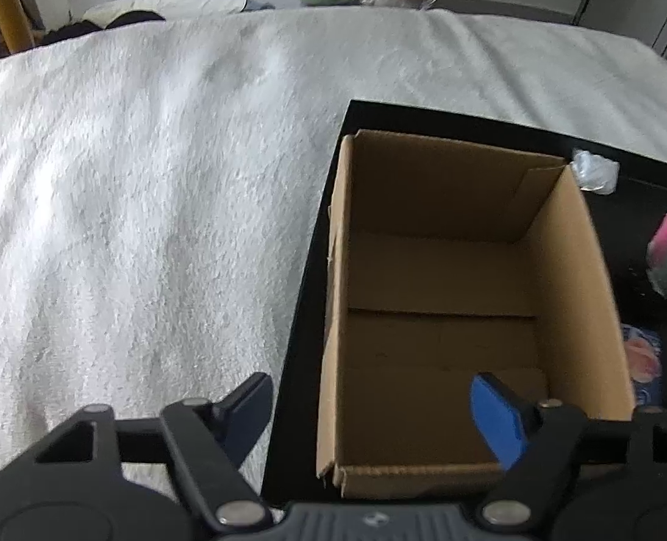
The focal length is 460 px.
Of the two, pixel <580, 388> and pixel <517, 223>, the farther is pixel <517, 223>.
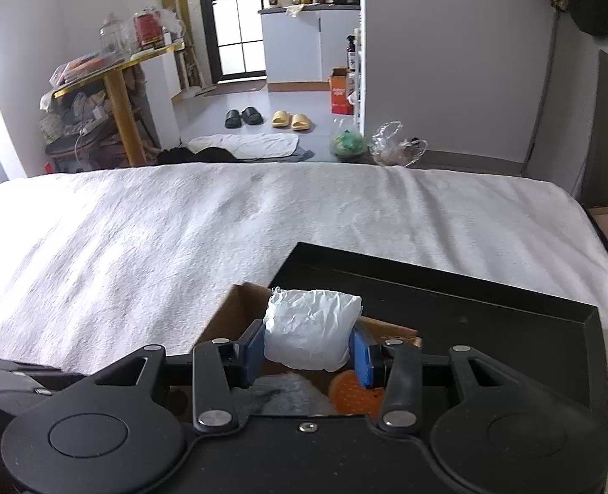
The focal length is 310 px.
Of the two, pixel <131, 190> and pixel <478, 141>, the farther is pixel <478, 141>.
